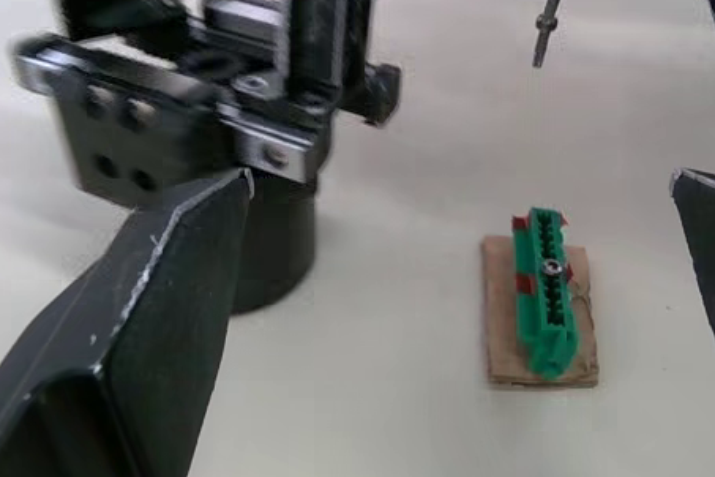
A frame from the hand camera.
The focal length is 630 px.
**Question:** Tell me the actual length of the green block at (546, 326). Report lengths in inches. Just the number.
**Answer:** 1.8

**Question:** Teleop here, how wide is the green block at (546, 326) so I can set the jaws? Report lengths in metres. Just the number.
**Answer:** 0.013

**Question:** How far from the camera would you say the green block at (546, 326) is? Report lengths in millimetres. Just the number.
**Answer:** 148

